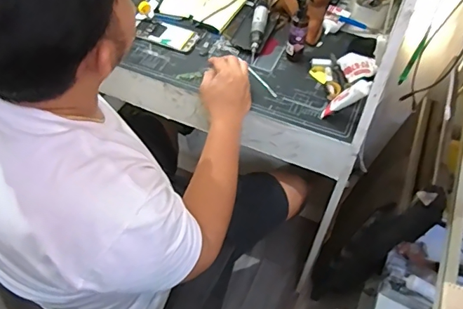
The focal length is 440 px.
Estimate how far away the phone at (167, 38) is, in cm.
105.0
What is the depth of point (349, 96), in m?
0.845
